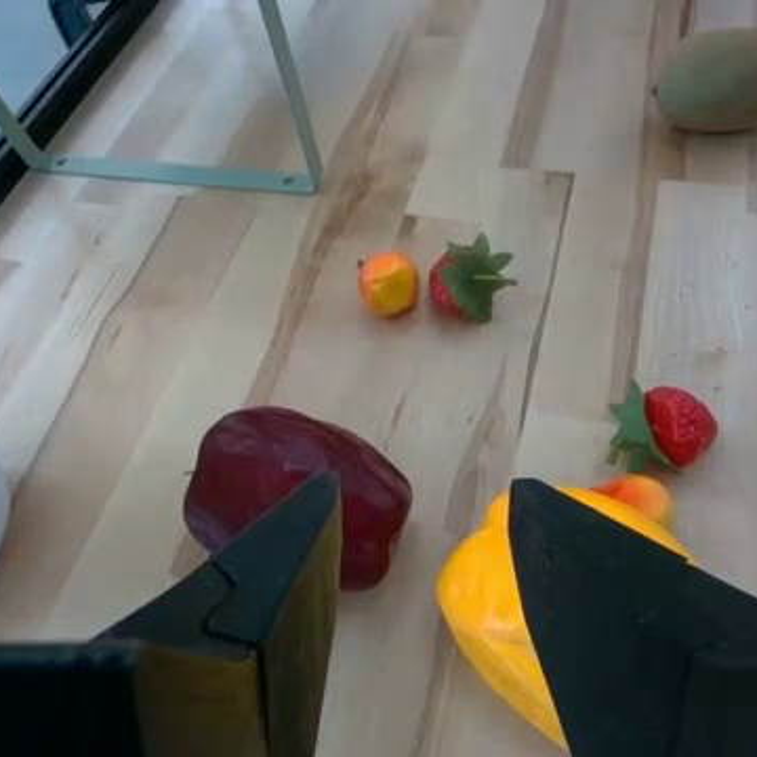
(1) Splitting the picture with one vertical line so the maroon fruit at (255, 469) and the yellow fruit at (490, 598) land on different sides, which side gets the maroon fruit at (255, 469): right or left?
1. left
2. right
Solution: 1.
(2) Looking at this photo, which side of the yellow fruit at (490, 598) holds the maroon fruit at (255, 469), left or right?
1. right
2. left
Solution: 2.
